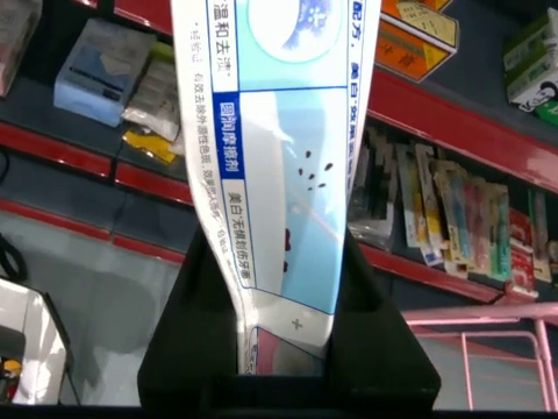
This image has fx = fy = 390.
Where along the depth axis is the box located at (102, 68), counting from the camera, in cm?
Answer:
The box located at (102, 68) sits about 70.0 cm away.
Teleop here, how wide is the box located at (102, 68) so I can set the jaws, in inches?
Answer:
I'd estimate 4.8 in.
